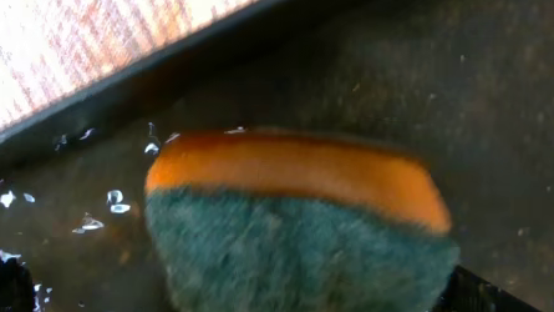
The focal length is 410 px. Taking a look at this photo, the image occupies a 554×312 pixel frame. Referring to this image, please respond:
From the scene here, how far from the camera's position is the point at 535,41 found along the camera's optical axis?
0.300ft

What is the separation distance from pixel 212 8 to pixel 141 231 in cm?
5.5

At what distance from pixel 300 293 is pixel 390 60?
0.05m

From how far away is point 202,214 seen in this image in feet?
0.22

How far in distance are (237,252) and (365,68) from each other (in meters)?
0.05

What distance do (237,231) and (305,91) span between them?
0.04m

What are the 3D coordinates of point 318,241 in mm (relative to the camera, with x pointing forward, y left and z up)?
(68, -7, -14)

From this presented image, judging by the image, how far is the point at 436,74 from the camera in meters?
0.09

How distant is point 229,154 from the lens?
0.237 ft

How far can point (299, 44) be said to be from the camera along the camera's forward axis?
8.7cm

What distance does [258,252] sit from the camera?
0.07 metres

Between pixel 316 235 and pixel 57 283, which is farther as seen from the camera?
pixel 57 283

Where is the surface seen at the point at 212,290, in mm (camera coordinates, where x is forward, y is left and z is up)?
(70, 11, -23)

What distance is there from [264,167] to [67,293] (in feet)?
0.23

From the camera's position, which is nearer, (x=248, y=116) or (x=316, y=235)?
(x=316, y=235)

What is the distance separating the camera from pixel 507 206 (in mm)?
103

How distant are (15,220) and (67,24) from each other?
4.9cm

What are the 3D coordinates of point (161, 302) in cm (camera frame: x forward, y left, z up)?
(10.3, 3.0, -3.8)

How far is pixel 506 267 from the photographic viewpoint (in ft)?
0.35

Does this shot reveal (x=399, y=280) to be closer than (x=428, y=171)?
Yes

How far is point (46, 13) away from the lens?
82 mm
